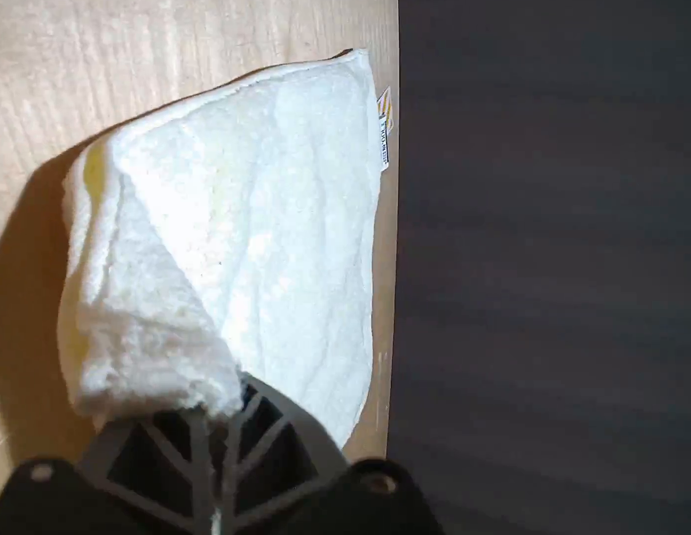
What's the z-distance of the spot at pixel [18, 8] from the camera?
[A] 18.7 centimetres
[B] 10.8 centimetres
[B]
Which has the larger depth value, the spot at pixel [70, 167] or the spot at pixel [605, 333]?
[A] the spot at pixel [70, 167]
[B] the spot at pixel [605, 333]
[B]
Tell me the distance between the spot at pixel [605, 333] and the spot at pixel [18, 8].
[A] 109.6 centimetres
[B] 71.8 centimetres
[A]
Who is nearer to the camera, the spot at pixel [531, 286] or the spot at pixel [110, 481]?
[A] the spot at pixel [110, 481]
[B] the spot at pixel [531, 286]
[A]
